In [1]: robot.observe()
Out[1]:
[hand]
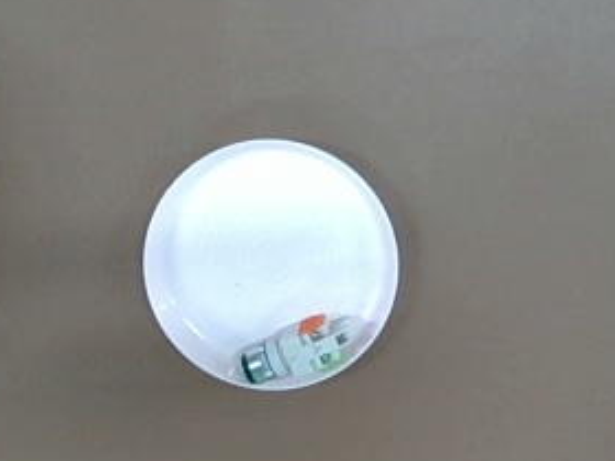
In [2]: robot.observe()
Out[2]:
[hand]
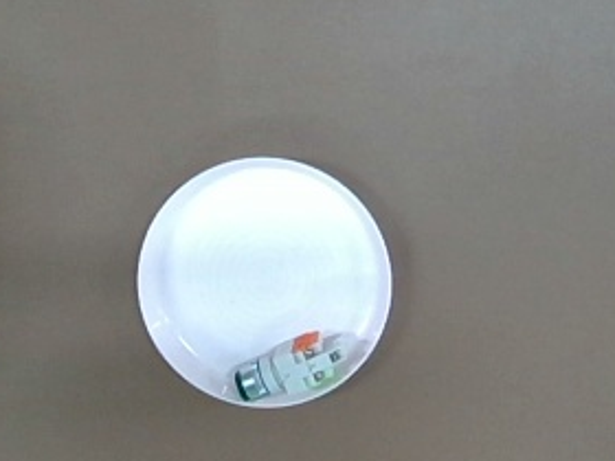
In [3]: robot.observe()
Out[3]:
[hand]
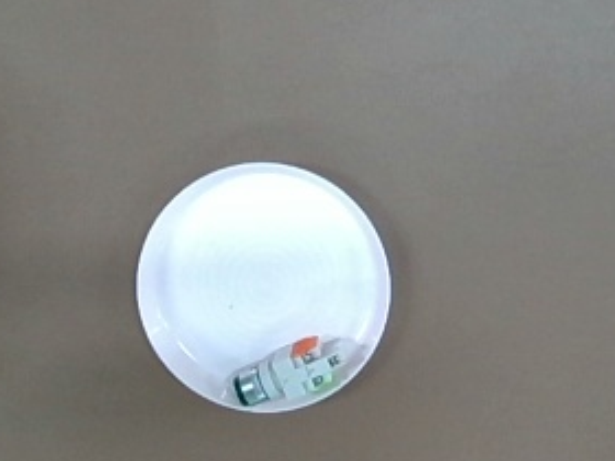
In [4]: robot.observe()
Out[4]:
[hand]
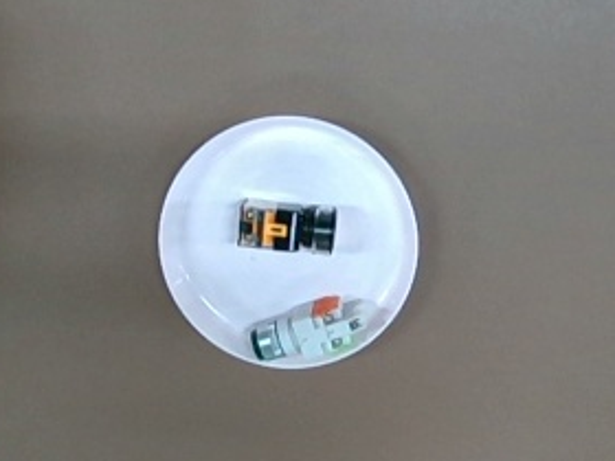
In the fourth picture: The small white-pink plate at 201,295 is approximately one hundred eighty-five millimetres in width.
